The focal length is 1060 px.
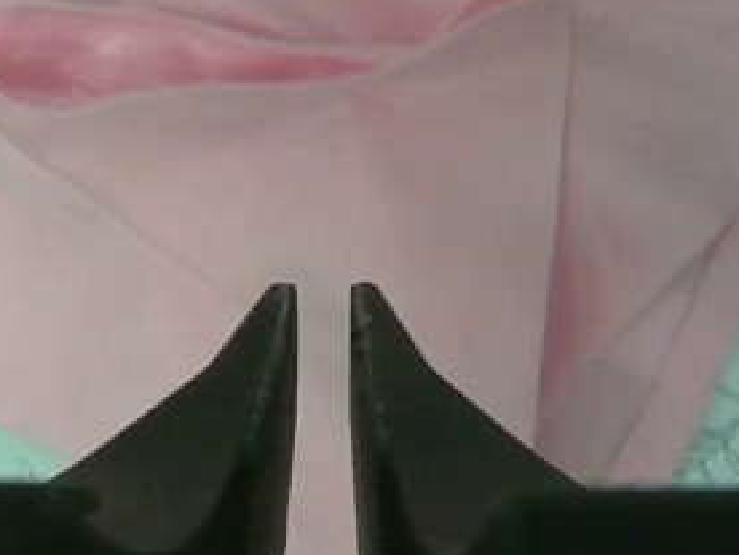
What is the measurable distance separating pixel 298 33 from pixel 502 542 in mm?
244

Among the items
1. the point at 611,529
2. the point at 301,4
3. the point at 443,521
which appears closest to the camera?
the point at 611,529

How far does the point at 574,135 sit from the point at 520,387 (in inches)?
2.68

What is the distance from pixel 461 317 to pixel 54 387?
0.133 meters

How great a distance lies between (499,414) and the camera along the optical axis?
11.21 inches

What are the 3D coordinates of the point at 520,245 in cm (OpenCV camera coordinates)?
(3.8, -0.9, 27.1)

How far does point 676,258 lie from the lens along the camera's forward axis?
0.851 ft

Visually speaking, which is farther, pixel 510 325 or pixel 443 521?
pixel 510 325

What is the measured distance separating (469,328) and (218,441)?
0.194 metres

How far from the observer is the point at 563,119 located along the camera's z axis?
0.848 ft

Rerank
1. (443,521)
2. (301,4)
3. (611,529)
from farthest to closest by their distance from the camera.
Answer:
(301,4) → (443,521) → (611,529)

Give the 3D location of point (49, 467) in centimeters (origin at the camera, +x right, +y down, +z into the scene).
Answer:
(-10.2, 6.0, 33.8)

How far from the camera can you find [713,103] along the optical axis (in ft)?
0.809

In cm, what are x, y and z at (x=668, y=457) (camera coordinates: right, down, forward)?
(7.5, 4.5, 27.3)

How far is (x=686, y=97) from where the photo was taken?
248 mm

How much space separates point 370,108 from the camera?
0.894 feet

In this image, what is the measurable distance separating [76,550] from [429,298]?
0.792 feet

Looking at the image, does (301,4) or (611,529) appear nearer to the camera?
(611,529)

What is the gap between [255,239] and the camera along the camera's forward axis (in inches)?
11.56

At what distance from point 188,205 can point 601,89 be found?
118mm

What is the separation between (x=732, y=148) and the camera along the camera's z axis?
24.8cm

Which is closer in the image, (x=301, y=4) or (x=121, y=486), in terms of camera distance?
(x=121, y=486)

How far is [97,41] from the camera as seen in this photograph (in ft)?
0.931
